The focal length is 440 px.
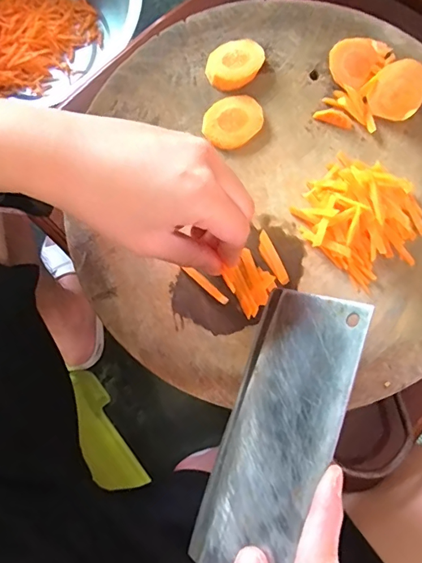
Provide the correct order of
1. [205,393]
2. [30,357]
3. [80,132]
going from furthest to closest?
[30,357] > [205,393] > [80,132]

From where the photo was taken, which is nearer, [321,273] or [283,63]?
[321,273]

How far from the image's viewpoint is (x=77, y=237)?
0.35 m

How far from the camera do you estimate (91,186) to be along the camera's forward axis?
245mm

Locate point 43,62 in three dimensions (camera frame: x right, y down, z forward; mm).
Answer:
(-262, -343, 697)

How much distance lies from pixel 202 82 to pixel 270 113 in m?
0.06

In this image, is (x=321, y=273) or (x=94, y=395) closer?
(x=321, y=273)

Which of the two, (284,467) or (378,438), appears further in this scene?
(378,438)

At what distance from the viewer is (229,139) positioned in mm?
362

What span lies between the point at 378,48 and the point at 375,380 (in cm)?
27.2

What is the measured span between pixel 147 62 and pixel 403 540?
1.374 feet

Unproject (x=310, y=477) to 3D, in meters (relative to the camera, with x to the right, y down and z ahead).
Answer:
(0.054, 0.106, 0.242)

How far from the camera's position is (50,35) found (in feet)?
2.31

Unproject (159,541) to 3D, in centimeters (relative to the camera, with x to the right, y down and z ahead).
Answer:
(-4.4, 22.5, 38.6)

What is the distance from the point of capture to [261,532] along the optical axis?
0.832 feet

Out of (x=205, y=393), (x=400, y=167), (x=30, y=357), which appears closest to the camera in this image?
(x=205, y=393)

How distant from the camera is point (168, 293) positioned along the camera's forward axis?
1.111 feet

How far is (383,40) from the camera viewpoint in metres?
0.38

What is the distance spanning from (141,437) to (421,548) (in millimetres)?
547

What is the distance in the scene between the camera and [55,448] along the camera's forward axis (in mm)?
439

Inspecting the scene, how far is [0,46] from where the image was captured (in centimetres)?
69.2

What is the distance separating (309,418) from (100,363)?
0.60 metres

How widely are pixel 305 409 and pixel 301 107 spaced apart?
24.6 cm
